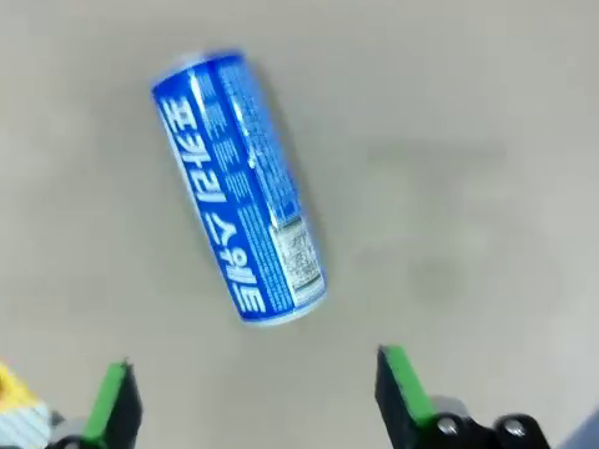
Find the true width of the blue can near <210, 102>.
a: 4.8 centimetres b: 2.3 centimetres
a

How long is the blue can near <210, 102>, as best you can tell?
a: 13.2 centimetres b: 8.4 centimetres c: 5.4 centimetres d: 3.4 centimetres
a

